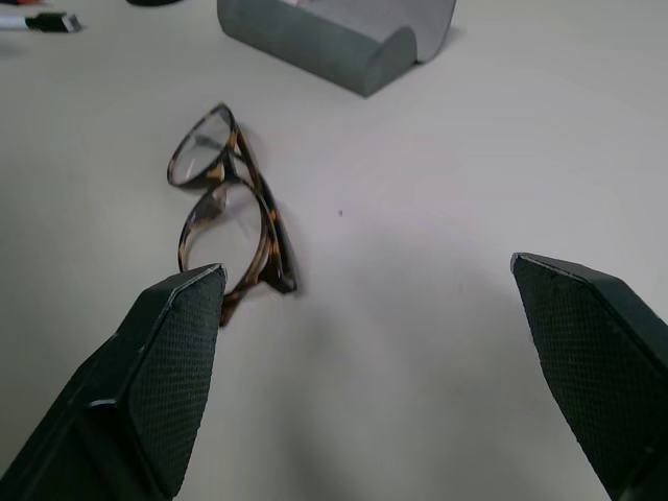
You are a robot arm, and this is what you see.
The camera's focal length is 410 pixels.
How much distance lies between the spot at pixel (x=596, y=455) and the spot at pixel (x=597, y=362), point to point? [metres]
0.016

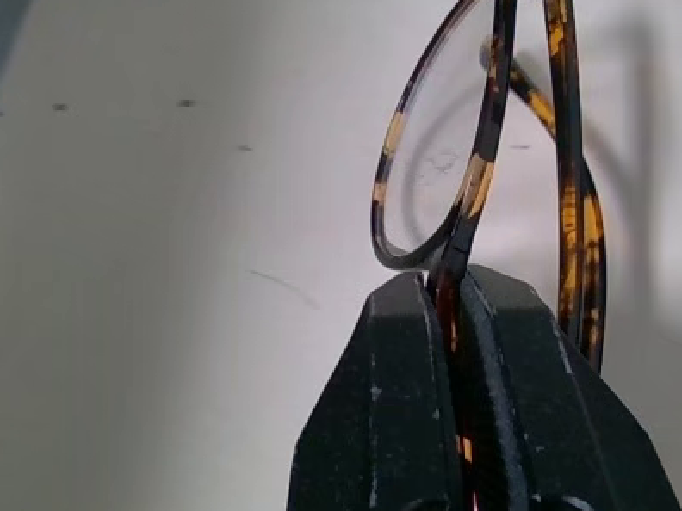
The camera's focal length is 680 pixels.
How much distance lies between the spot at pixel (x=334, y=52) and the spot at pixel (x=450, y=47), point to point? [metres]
0.031

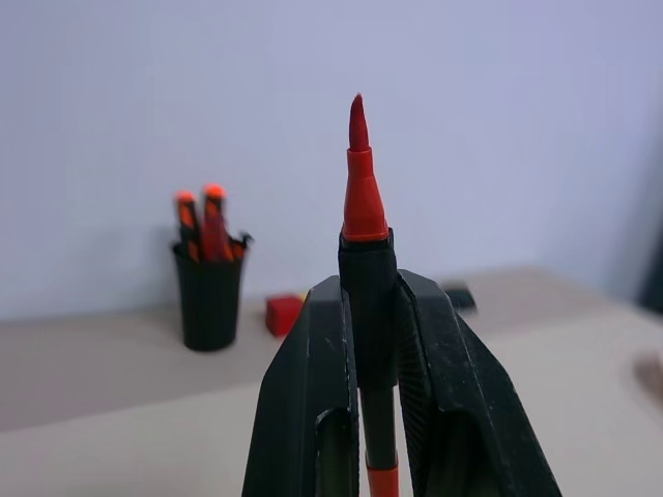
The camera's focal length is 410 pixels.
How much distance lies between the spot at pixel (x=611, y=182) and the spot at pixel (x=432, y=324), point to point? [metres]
1.014

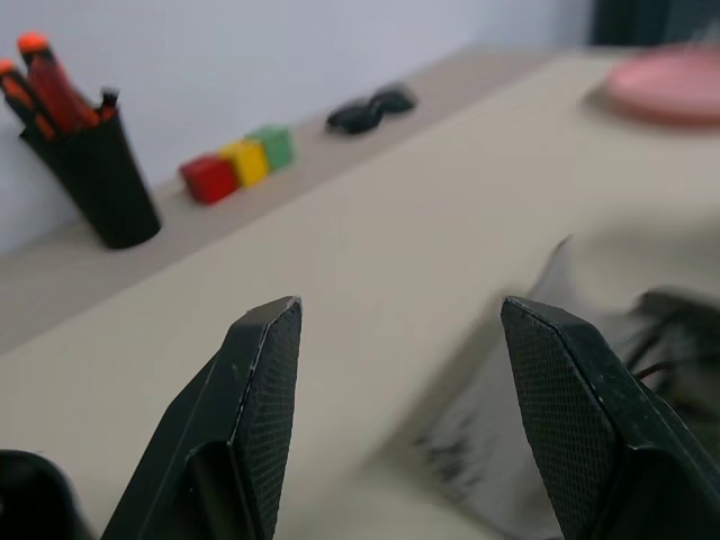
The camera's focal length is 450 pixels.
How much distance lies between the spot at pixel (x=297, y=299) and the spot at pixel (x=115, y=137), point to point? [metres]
0.380

